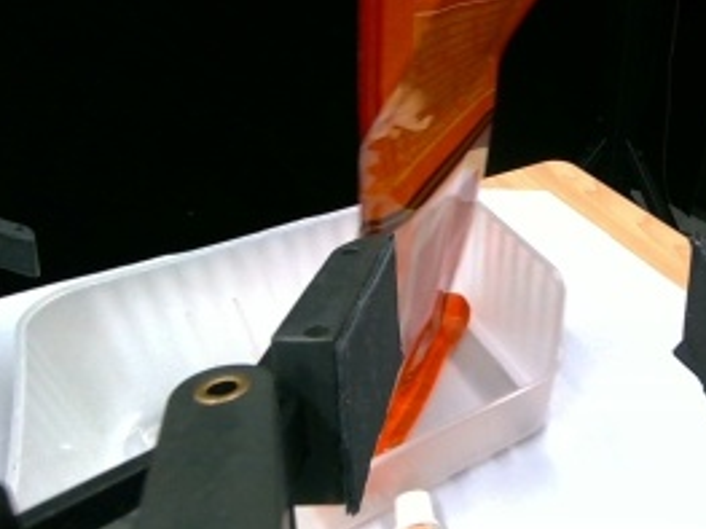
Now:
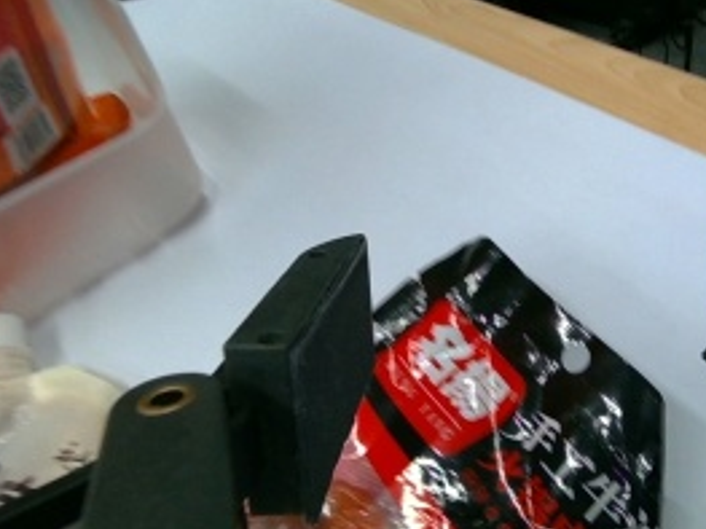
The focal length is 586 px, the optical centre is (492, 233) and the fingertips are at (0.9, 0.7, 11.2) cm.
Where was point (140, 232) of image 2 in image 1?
[499, 441]
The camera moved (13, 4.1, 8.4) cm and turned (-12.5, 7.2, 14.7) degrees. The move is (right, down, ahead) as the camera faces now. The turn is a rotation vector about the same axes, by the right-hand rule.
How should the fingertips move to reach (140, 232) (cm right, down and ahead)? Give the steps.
In image 1: (499, 441)
Lens distortion: small
With the camera's turn undone = (499, 441) rotated by (12.5, -7.2, -14.7) degrees = (461, 308)
Shift in x = 461 − 140 = 321 px
Pixels from centre = 461 − 492 = -31 px
Depth = (focal length × move right − pixels from centre × move ahead) ÷ shift = (586 × 13 − (-31) × 8.4) ÷ 321 = (7618 − (-260.4)) ÷ 321 = 7878.4 ÷ 321 = 24.5 cm
Right of the camera ≈ -14.9 cm
Down from the camera ≈ 0.0 cm
Offset = (right, down, depth) − fingertips = (-14.9, 0.0, 24.5) − (0.9, 0.7, 11.2) = (-15.8, -0.7, 13.3) cm
Between the fingers? no
